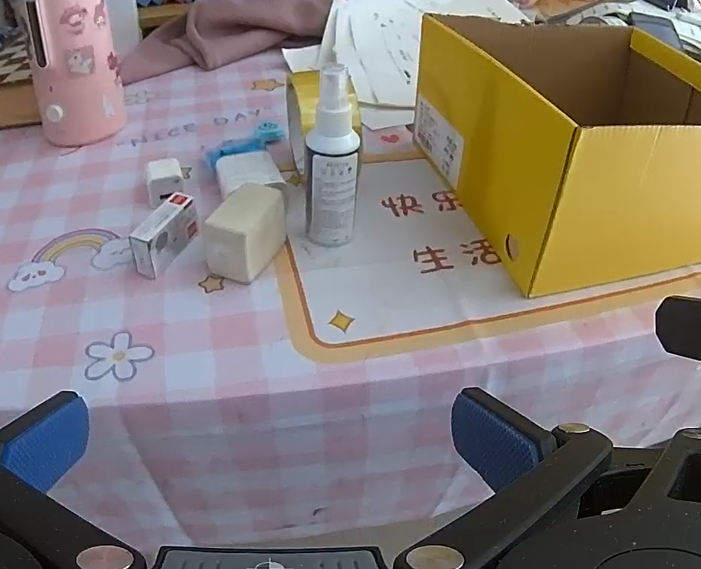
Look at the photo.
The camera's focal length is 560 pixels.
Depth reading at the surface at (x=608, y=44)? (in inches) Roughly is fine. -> 19 inches
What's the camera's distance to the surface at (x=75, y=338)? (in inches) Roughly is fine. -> 12 inches
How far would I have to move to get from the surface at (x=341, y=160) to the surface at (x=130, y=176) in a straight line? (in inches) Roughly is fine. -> 8 inches
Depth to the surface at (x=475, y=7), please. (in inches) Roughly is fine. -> 29 inches
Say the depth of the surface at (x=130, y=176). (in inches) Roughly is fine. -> 17 inches
